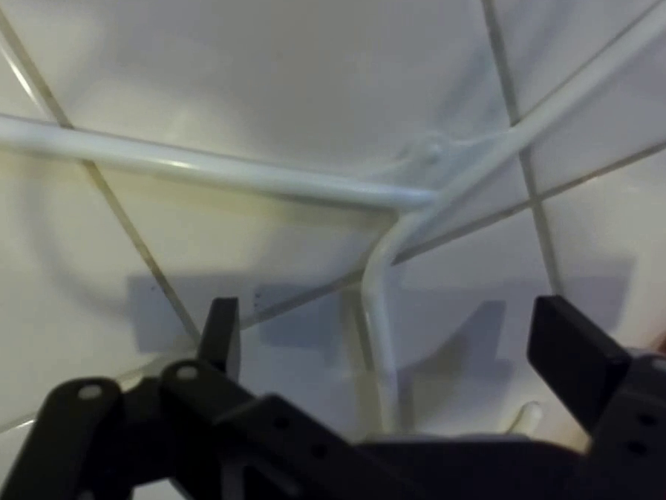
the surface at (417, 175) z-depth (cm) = 15.6
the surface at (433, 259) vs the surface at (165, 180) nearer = surface at (165, 180)
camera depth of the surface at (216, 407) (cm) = 10.1
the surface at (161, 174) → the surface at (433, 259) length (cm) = 8.5
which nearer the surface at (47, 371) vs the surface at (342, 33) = surface at (342, 33)
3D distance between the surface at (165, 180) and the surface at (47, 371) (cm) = 7.5
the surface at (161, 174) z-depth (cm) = 14.6
